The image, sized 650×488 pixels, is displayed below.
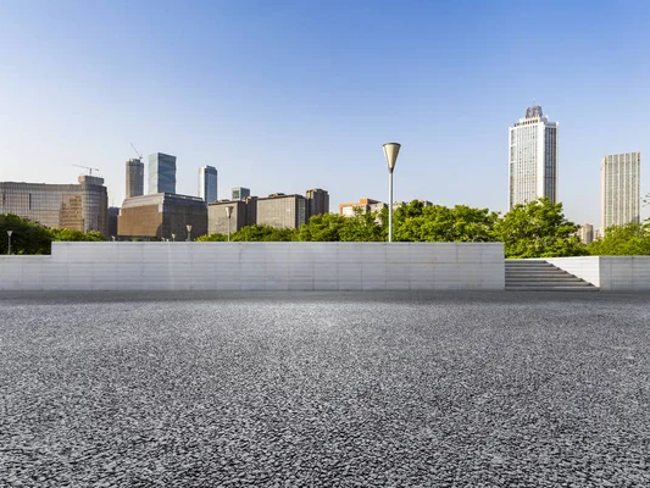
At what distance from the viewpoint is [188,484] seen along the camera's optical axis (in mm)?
2024

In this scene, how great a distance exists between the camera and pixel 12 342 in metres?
5.48

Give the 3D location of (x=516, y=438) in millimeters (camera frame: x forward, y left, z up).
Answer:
(2491, -1144, -1162)

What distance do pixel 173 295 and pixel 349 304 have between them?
5.47 m

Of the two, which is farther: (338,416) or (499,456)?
(338,416)

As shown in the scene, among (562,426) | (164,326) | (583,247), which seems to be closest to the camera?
(562,426)

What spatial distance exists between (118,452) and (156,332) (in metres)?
3.94

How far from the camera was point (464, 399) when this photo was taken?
3177 millimetres

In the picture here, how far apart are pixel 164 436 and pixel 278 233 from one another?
74.8 m

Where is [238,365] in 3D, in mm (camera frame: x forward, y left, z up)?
(4241, 863, -1214)

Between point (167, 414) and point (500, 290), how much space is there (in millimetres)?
13146

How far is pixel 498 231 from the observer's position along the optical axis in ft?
103

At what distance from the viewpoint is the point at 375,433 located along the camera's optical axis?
2.57 meters

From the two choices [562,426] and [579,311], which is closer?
[562,426]

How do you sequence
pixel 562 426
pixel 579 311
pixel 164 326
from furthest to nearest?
pixel 579 311 → pixel 164 326 → pixel 562 426

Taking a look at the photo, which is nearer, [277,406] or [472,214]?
[277,406]

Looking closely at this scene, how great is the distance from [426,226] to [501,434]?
34144mm

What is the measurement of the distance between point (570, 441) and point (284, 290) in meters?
12.1

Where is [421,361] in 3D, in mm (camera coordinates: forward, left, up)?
(4316, -993, -1211)

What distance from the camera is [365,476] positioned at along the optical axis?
2068 mm

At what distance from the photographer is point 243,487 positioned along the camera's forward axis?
1985 mm

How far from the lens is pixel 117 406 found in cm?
310

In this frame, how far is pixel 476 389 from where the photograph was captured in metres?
3.41
